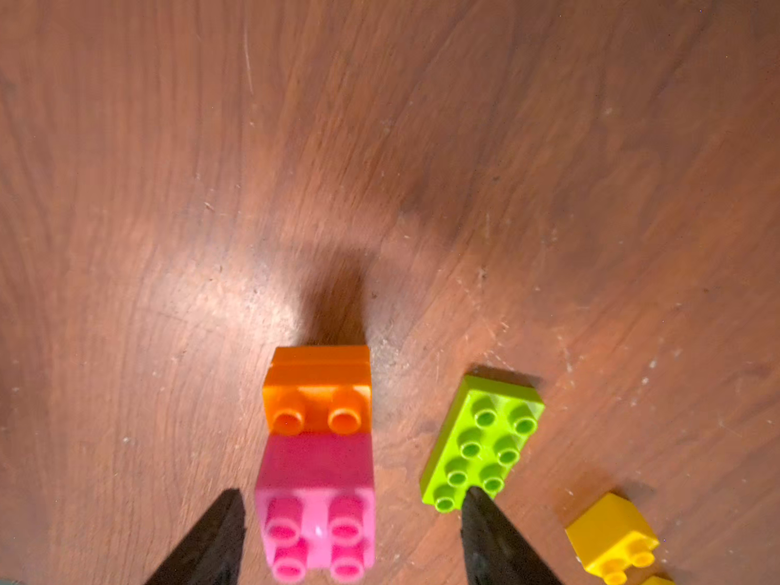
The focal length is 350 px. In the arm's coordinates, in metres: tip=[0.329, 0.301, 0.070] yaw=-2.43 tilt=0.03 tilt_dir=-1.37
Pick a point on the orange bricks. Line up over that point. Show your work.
Orange bricks: at (316, 390)
Spot straight below the gripper: (358, 511)
Gap right in the image ≈ -0.012 m
Gap up in the image ≈ 0.022 m
Image right, in the arm's axes = (cos(yaw), sin(yaw)) = (cos(-2.43), sin(-2.43)) = (-0.757, -0.653)
Image up, in the arm's axes = (-sin(yaw), cos(yaw)) = (0.653, -0.757)
Move = gap right · image right + gap up · image up = -0.012 · (-0.757, -0.653) + 0.022 · (0.653, -0.757) = (0.023, -0.009) m
Target = tip + move = (0.329, 0.301) + (0.023, -0.009) = (0.352, 0.292) m
Length of the move = √(0.023² + (-0.009)²) = 0.025 m
Already lined up (within 0.02 m)? 0.025 ≥ 0.02, so no
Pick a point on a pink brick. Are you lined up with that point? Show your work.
Pink brick: at (315, 507)
Spot straight below the gripper: (358, 511)
Gap right in the image ≈ -0.011 m
Gap up in the image ≈ 0.002 m
Image right, in the arm's axes = (cos(yaw), sin(yaw)) = (cos(-2.43), sin(-2.43)) = (-0.757, -0.653)
Image up, in the arm's axes = (-sin(yaw), cos(yaw)) = (0.653, -0.757)
Move = gap right · image right + gap up · image up = -0.011 · (-0.757, -0.653) + 0.002 · (0.653, -0.757) = (0.010, 0.006) m
Target = tip + move = (0.329, 0.301) + (0.010, 0.006) = (0.339, 0.307) m
Length of the move = √(0.010² + 0.006²) = 0.012 m
Lined up (within 0.02 m)? 0.012 < 0.02, so yes
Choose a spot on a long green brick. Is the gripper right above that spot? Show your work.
Long green brick: at (484, 441)
Spot straight below the gripper: (358, 511)
Gap right in the image ≈ 0.053 m
Gap up in the image ≈ -0.022 m, after correcting for the viewing angle (in raw pixels, the point is above the landing spot)
Image right, in the arm's axes = (cos(yaw), sin(yaw)) = (cos(-2.43), sin(-2.43)) = (-0.757, -0.653)
Image up, in the arm's axes = (-sin(yaw), cos(yaw)) = (0.653, -0.757)
Move = gap right · image right + gap up · image up = 0.053 · (-0.757, -0.653) + (-0.022) · (0.653, -0.757) = (-0.054, -0.018) m
Target = tip + move = (0.329, 0.301) + (-0.054, -0.018) = (0.275, 0.283) m
Length of the move = √((-0.054)² + (-0.018)²) = 0.057 m
Lined up (within 0.02 m)? 0.057 ≥ 0.02, so no
